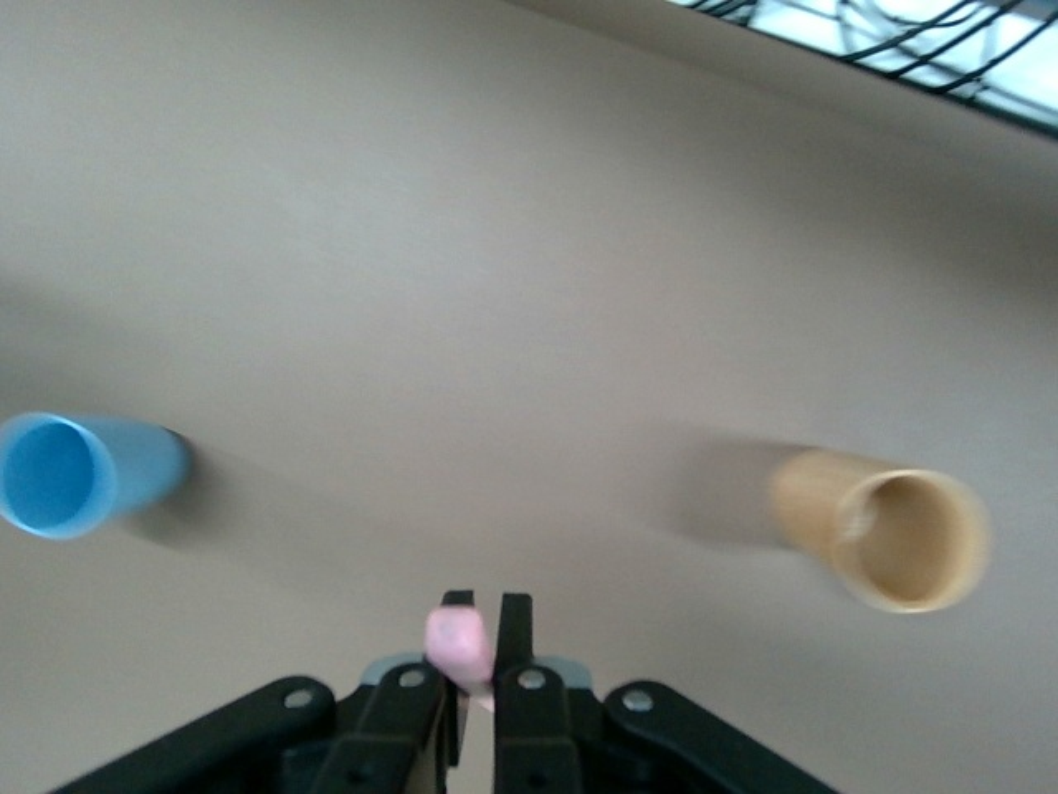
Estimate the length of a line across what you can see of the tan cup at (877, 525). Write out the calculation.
True size ≈ 7.9 cm
Edge pixels: (863, 600), (890, 464)
Size in pixels = √((890 - 863)² + (600 - 464)²) = 139 px
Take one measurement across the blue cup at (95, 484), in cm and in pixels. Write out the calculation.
True size ≈ 7.6 cm
Edge pixels: (95, 416), (95, 528)
Size in pixels = 528 - 416 = 112 px
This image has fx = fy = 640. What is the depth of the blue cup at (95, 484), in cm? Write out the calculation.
Depth = focal length × true size / size in pixels = 640 × 7.6 / 112 = 43.4 cm
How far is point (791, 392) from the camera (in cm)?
48.7
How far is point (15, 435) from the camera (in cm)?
40.4
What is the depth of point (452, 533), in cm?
50.4
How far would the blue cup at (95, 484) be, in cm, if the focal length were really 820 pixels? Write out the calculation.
Depth = focal length × true size / size in pixels = 820 × 7.6 / 112 = 55.6 cm
